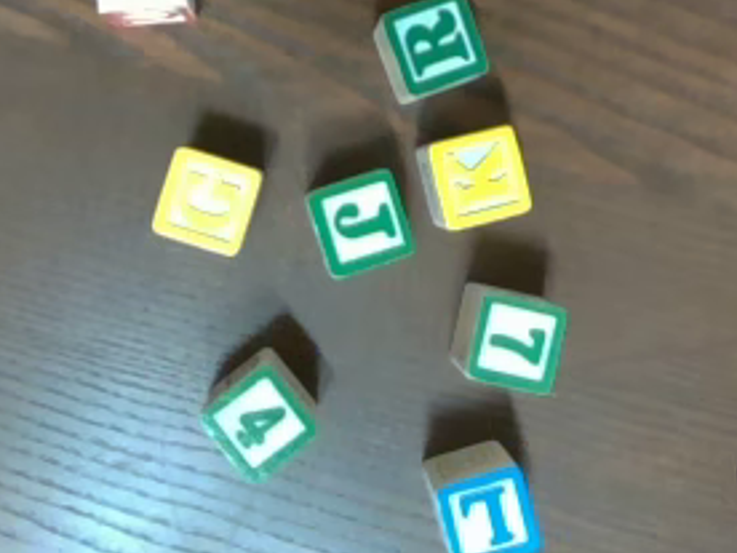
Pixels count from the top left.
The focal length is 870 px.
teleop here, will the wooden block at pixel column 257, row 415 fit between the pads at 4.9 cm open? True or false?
True.
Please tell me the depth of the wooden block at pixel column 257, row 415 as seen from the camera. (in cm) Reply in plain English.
About 28.8 cm.
